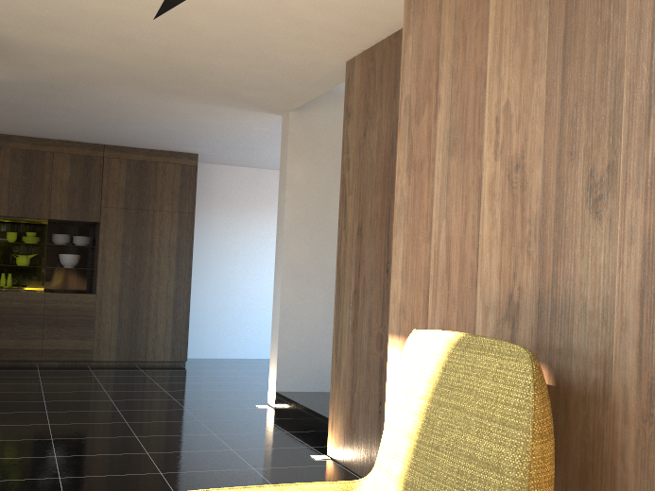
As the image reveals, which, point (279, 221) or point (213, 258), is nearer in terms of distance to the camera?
point (279, 221)

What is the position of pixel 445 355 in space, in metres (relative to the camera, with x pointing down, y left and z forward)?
(0.26, -0.28, 1.95)

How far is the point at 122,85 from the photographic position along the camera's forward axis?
274 inches

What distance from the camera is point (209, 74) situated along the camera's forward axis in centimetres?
638

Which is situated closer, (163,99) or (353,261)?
(353,261)

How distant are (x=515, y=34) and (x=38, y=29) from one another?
406 cm

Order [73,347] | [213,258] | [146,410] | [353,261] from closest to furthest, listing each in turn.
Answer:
[353,261] → [146,410] → [73,347] → [213,258]

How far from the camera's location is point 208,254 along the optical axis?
38.4 ft

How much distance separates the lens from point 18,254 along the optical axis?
34.2 feet

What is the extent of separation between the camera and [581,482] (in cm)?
184

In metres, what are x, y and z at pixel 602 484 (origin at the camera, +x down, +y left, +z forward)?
(0.52, -0.59, 1.78)

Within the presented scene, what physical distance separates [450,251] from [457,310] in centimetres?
18

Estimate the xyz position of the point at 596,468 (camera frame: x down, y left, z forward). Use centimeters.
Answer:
(49, -59, 180)

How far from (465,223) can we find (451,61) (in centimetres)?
52

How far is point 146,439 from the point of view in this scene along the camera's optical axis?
600cm

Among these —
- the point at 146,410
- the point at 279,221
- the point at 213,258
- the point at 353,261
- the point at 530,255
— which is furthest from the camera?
the point at 213,258

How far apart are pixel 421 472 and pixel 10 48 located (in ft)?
16.8

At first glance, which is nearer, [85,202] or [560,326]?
[560,326]

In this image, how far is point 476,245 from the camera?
2.35 metres

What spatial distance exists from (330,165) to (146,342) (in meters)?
4.08

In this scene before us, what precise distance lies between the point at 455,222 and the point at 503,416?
889 mm

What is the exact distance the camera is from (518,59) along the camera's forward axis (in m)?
2.20

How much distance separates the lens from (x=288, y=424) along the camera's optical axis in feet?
22.3
